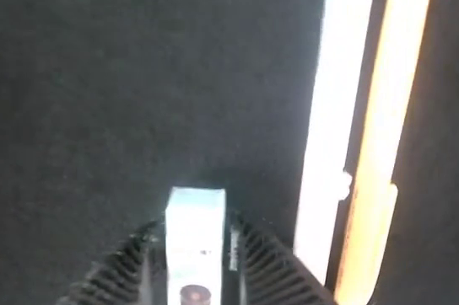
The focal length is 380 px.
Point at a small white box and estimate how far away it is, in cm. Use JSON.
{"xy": [196, 210], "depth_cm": 11.0}
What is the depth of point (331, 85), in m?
0.116
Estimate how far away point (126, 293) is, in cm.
9.3
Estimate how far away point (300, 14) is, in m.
0.111
